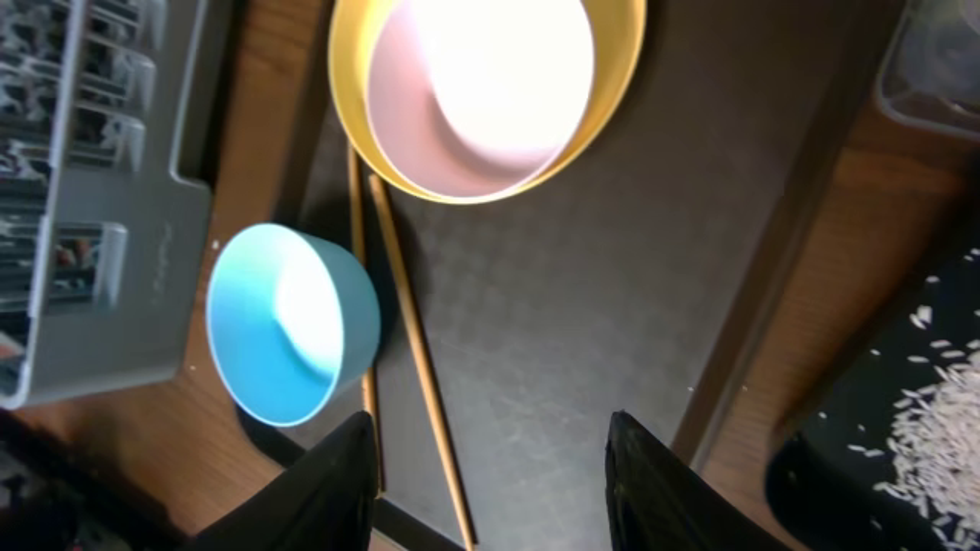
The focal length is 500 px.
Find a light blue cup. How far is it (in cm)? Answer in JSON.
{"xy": [294, 316], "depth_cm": 34.9}
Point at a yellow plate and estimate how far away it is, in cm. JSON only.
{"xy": [623, 32], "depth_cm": 24.5}
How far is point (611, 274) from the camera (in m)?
0.267
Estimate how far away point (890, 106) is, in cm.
21.7
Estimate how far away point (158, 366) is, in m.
0.383
